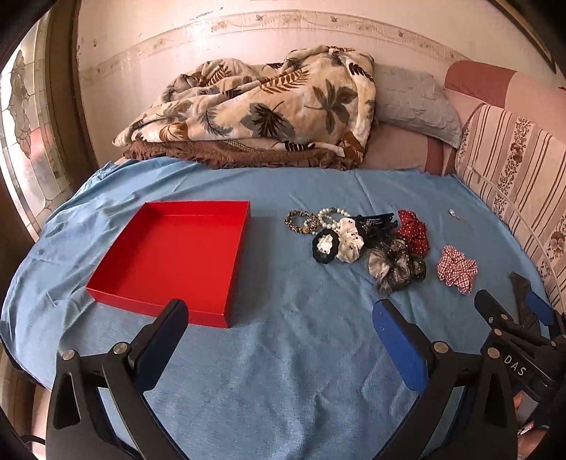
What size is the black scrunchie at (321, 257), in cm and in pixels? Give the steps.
Physical span ≈ 5.4 cm
Edges: (323, 263), (327, 228)
Span in pixels = sqrt((327 - 323)^2 + (263 - 228)^2) = 35 px
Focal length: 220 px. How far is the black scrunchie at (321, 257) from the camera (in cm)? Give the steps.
Depth = focal length * physical span / span in pixels = 220 * 5.4 / 35 = 33.9 cm
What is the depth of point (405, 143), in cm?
58.1
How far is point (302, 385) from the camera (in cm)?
18.9
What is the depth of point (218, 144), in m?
0.582
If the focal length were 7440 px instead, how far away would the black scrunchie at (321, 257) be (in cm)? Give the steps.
Depth = focal length * physical span / span in pixels = 7440 * 5.4 / 35 = 1147.9 cm
